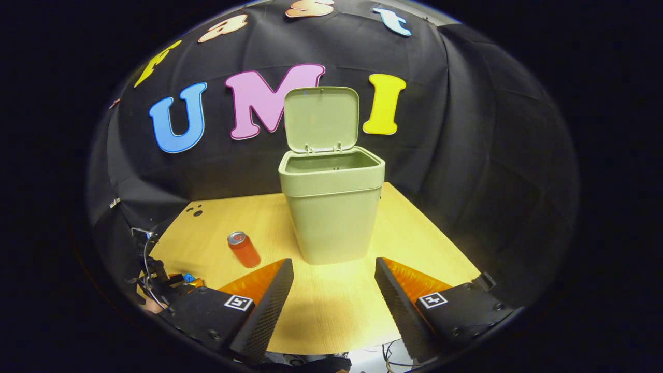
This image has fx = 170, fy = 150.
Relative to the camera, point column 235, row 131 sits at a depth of 0.505 metres.
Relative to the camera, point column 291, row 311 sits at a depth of 0.264 metres.
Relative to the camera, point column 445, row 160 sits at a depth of 0.683 metres.
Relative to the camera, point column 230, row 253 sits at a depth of 0.421 metres.
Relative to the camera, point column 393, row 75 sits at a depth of 0.466 metres.
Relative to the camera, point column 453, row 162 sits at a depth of 0.645 metres.
